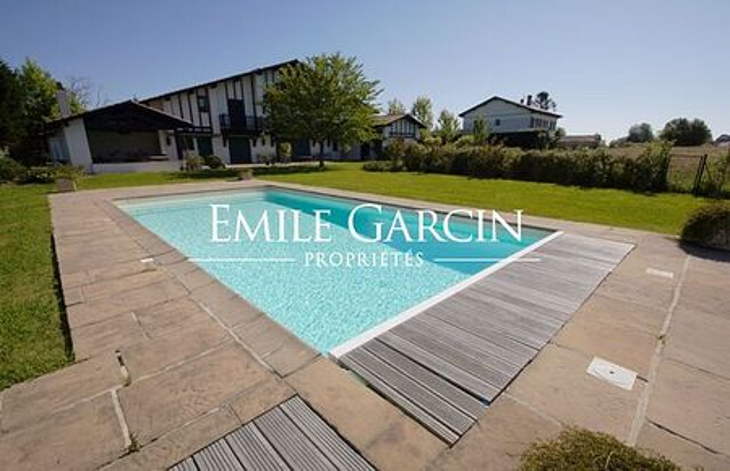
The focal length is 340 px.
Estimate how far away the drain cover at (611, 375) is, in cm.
268.4
